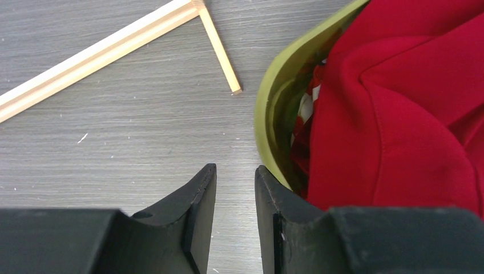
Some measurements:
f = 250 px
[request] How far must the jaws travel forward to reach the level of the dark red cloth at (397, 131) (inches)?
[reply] 0.4in
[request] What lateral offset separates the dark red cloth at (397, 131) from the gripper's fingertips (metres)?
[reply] Right: 0.093m
